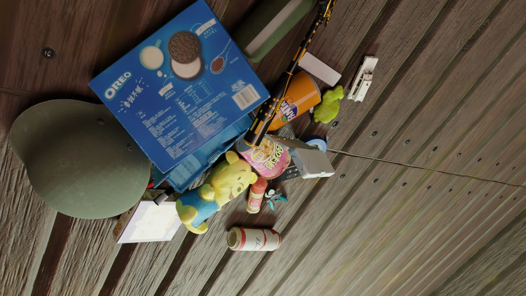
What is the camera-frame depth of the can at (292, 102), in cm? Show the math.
Edge pixels: (267, 130), (321, 95)
Real size across the line of sight ≈ 13.8 cm
Size in the image = √((321 − 267)² + (130 − 95)²) = 64 px
Focal length ≈ 380 px
Distance = focal length × real size ÷ size in the image = 380 × 13.8 ÷ 64 = 81.9 cm
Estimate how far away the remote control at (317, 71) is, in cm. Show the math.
Edge pixels: (301, 58), (337, 81)
Real size across the line of sight ≈ 9.5 cm
Size in the image = √((337 − 301)² + (81 − 58)²) = 43 px
Distance = focal length × real size ÷ size in the image = 380 × 9.5 ÷ 43 = 84.0 cm
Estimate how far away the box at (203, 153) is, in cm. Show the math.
Edge pixels: (152, 176), (252, 122)
Real size across the line of sight ≈ 23.0 cm
Size in the image = √((252 − 152)² + (176 − 122)²) = 114 px
Distance = focal length × real size ÷ size in the image = 380 × 23.0 ÷ 114 = 76.7 cm
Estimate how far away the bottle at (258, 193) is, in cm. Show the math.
Edge pixels: (261, 177), (250, 213)
Real size across the line of sight ≈ 10.2 cm
Size in the image = √((261 − 250)² + (213 − 177)²) = 38 px
Distance = focal length × real size ÷ size in the image = 380 × 10.2 ÷ 38 = 102.0 cm
